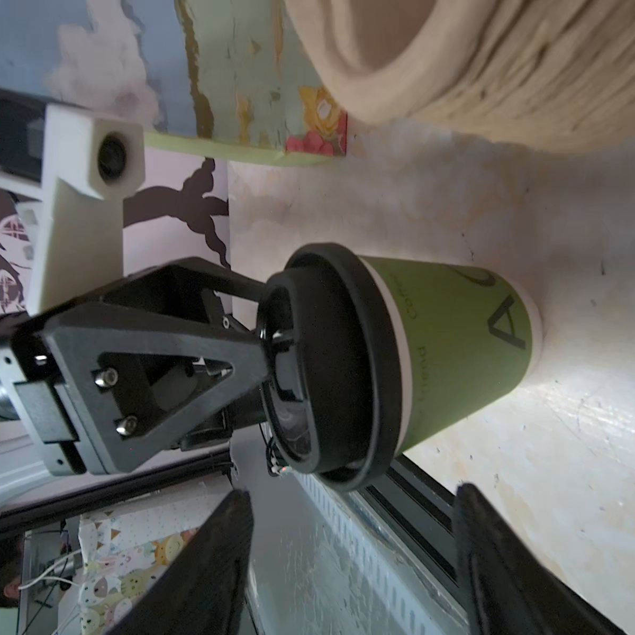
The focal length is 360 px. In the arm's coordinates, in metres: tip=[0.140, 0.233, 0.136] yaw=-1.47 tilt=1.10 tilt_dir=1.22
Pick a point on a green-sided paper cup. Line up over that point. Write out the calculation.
Green-sided paper cup: pixel (398, 345)
Spot straight below the gripper: (593, 412)
Gap right in the image: about -0.010 m
Gap up in the image: about 0.036 m
Image right, in the arm's axes = (cos(yaw), sin(yaw)) = (cos(-1.47), sin(-1.47)) = (0.101, -0.995)
Image up, in the arm's axes = (-sin(yaw), cos(yaw)) = (0.995, 0.101)
Move = gap right * image right + gap up * image up = -0.010 * (0.101, -0.995) + 0.036 * (0.995, 0.101) = (0.035, 0.014) m
Goal = tip + move = (0.140, 0.233) + (0.035, 0.014) = (0.175, 0.247) m
Distance to move = sqrt(0.035^2 + 0.014^2) = 0.038 m
Lined up before moving (within 0.02 m)? 0.038 >= 0.02, so no
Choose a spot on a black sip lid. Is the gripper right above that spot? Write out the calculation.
Black sip lid: pixel (331, 389)
Spot straight below the gripper: (593, 412)
Gap right in the image: about -0.018 m
Gap up in the image: about 0.024 m
Image right, in the arm's axes = (cos(yaw), sin(yaw)) = (cos(-1.47), sin(-1.47)) = (0.101, -0.995)
Image up, in the arm's axes = (-sin(yaw), cos(yaw)) = (0.995, 0.101)
Move = gap right * image right + gap up * image up = -0.018 * (0.101, -0.995) + 0.024 * (0.995, 0.101) = (0.022, 0.020) m
Goal = tip + move = (0.140, 0.233) + (0.022, 0.020) = (0.162, 0.253) m
Distance to move = sqrt(0.022^2 + 0.020^2) = 0.030 m
Lined up (within 0.02 m)? 0.030 >= 0.02, so no
